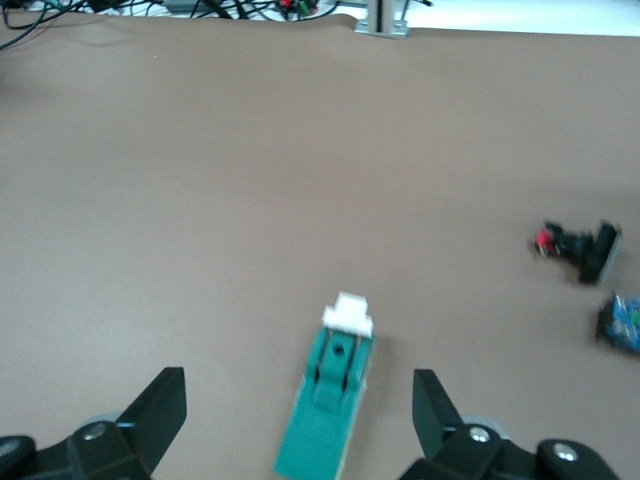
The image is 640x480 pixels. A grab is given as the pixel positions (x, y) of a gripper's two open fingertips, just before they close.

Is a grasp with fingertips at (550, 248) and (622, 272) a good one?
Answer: No

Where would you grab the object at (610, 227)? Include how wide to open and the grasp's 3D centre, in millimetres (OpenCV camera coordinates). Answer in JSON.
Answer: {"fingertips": [[560, 272], [580, 226]], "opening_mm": 61, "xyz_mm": [232, 4, 359]}

